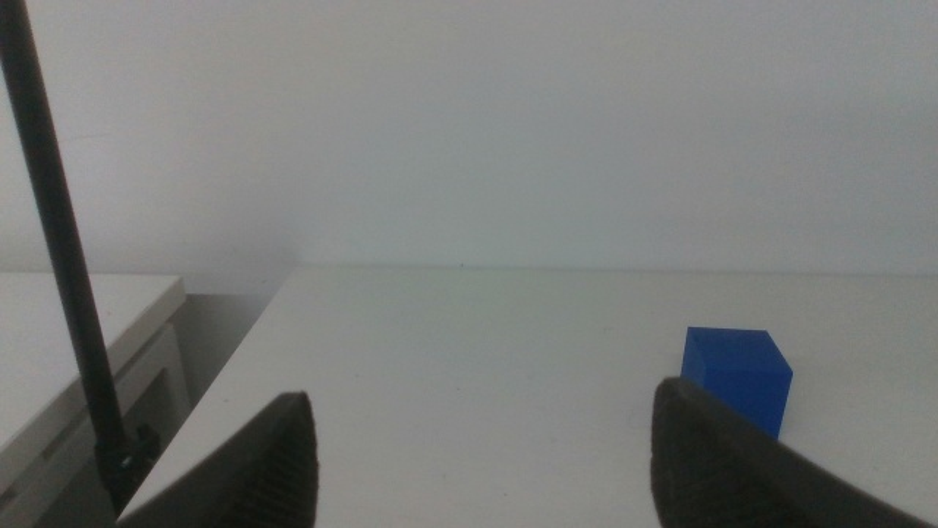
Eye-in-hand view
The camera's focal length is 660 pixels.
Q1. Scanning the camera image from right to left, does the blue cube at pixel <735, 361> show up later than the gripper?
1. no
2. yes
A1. 1. no

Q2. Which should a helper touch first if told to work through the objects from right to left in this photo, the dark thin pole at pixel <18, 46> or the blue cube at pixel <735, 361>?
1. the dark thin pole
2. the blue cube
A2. 2. the blue cube

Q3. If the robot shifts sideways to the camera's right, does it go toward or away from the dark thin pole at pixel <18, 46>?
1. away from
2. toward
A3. 1. away from

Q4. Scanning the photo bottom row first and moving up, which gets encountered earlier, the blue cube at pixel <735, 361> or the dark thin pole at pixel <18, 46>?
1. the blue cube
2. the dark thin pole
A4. 1. the blue cube

